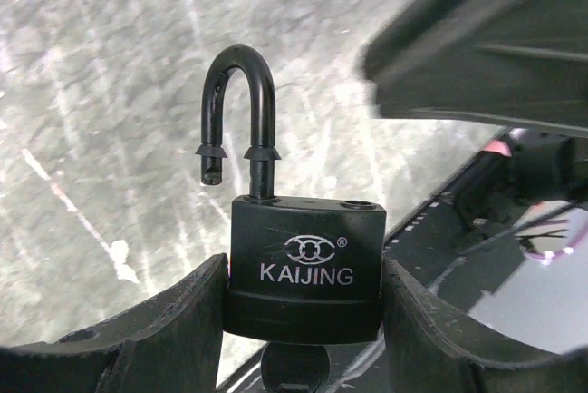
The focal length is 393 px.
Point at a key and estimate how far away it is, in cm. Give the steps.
Location: (294, 370)
Edge pixels: (260, 369), (329, 369)
Apparent size = 329 − 260 = 69 px
Real size ≈ 2.5 cm
Distance from the camera = focal length × real size / apparent size = 393 × 2.5 / 69 = 14.2 cm
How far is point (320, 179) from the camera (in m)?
0.343
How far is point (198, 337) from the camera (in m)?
0.100
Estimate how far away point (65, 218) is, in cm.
26.7
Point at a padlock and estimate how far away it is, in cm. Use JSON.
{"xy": [305, 273], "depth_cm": 12.7}
